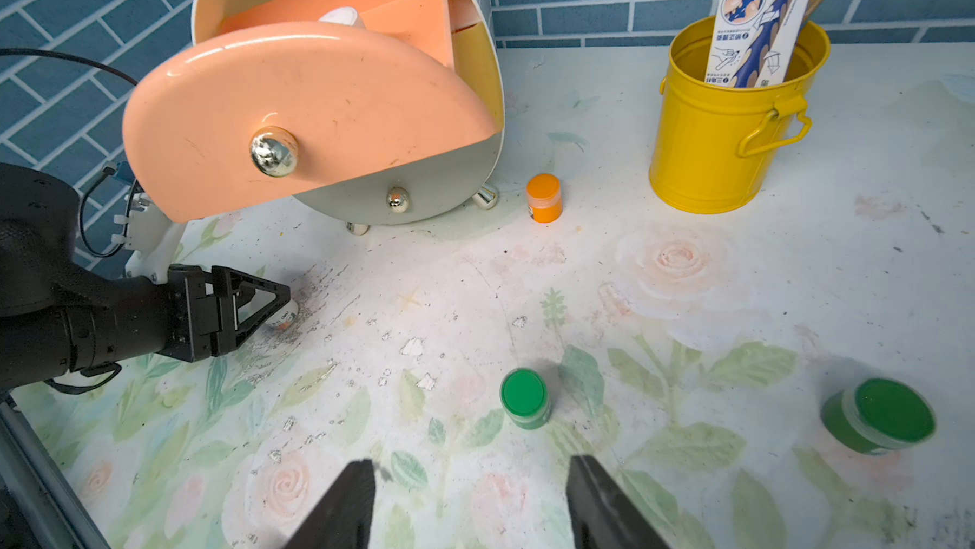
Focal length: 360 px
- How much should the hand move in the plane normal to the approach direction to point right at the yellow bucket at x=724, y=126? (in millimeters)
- 188 mm to the right, 53 mm up
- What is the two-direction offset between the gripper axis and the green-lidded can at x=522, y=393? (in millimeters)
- 42 mm to the right, 102 mm down
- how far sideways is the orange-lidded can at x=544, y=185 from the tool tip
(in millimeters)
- 78 mm to the right
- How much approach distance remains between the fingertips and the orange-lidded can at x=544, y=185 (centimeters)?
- Around 28.7 cm
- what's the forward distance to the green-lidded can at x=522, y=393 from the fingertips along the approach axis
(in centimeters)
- Around 13.0 cm
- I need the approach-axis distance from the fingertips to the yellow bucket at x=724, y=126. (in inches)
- Around 8.5 in
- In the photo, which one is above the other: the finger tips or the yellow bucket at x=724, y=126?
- The yellow bucket at x=724, y=126
